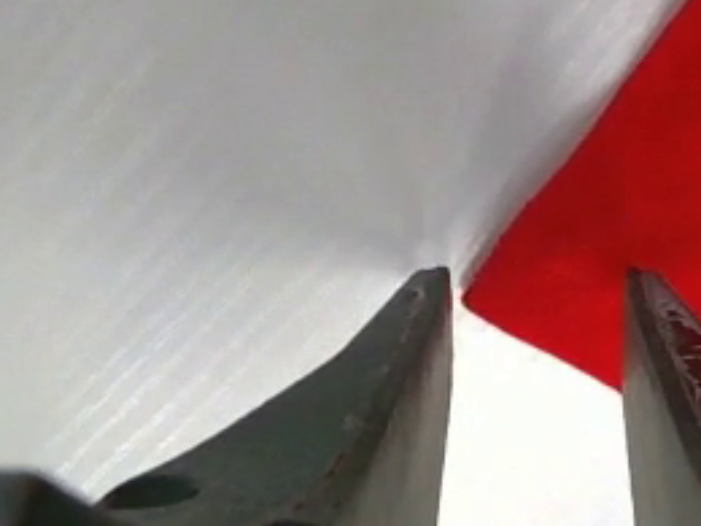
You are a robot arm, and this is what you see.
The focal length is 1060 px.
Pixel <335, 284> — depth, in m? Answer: The depth is 0.162 m.
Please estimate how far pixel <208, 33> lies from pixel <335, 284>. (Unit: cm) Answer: Straight line: 4.1 cm.
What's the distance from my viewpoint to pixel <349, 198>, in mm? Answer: Roughly 155 mm.
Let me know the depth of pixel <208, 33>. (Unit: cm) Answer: Depth: 14.6 cm.
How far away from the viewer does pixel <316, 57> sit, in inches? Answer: 5.7 in.
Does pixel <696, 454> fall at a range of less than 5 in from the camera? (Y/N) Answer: Y
